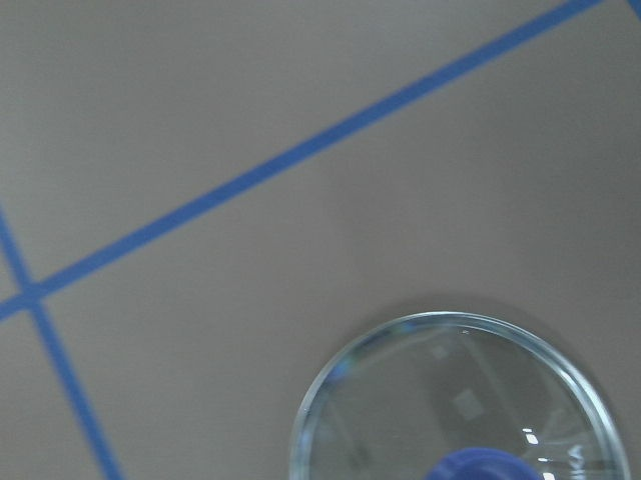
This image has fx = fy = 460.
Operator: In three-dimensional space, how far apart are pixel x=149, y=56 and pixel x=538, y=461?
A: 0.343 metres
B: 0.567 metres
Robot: A
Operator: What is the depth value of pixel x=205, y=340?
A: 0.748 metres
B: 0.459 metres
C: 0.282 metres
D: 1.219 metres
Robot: C
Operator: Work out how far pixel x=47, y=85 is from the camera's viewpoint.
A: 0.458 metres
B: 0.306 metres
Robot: B
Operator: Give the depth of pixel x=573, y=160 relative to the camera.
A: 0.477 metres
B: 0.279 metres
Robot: B
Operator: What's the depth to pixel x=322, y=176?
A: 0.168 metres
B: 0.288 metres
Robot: B
